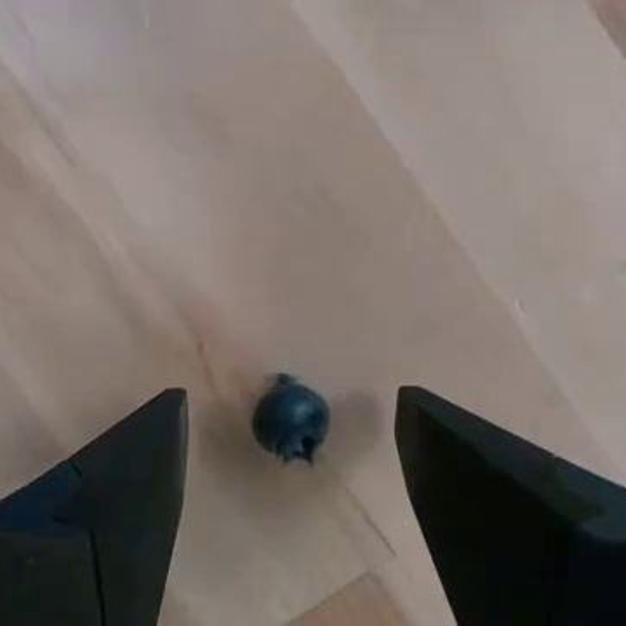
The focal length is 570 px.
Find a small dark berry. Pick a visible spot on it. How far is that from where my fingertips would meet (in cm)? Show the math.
Where the fingertips would meet: pixel (299, 411), depth ~ 10.9 cm
Small dark berry: pixel (291, 418), depth ~ 10.9 cm
Forward = object depth - fingertip depth = 10.9 - 10.9 = 0.0 cm
Right of the fingertips ~ -0.1 cm
Down from the fingertips ~ 0.1 cm
Straight-line distance = sqrt(forward**2 + right**2 + down**2) = sqrt(0.0**2 + (-0.1)**2 + 0.1**2) = 0.1 cm
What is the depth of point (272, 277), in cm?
11.1
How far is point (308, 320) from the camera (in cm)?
11.2
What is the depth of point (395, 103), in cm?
10.7
